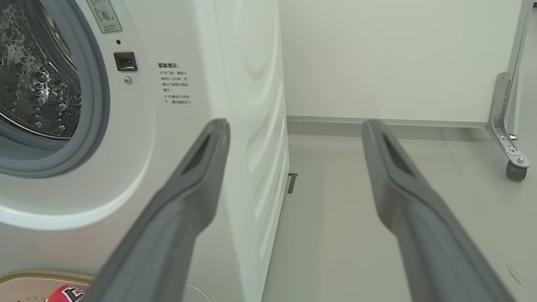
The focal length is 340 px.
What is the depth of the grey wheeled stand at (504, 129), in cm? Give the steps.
Physical span ≈ 25.8 cm
Edges: (495, 85), (515, 179)
Span in pixels = √((515 - 495)² + (179 - 85)²) = 96 px
Depth = focal length · physical span / span in pixels = 340 · 25.8 / 96 = 91.4 cm
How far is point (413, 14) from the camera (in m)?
0.870
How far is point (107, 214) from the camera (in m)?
0.452
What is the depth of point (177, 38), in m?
0.330
